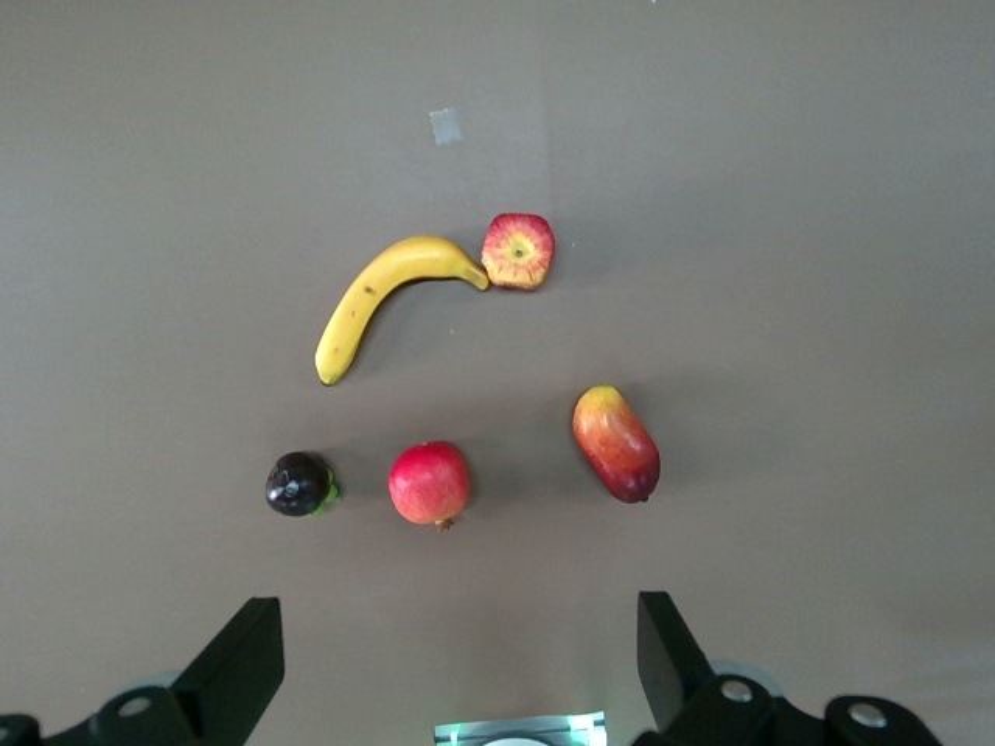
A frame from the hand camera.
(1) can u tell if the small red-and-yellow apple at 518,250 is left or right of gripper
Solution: Right
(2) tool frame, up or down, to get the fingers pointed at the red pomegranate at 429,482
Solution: Down
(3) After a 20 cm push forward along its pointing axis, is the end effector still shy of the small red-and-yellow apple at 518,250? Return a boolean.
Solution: True
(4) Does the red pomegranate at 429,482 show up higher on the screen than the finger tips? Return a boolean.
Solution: True
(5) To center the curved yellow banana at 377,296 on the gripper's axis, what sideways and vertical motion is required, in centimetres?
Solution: 10.5 cm left; 10.4 cm up
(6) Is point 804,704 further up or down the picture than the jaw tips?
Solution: Down
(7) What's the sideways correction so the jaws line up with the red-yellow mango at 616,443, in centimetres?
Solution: 11.6 cm right
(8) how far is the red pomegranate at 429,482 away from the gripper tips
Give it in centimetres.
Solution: 39.9 cm
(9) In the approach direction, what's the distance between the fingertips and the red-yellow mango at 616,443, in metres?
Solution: 0.398 m
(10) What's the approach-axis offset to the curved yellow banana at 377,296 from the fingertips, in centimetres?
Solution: 39.6 cm
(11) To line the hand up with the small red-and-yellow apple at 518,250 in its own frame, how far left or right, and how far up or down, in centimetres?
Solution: 2.3 cm right; 14.1 cm up
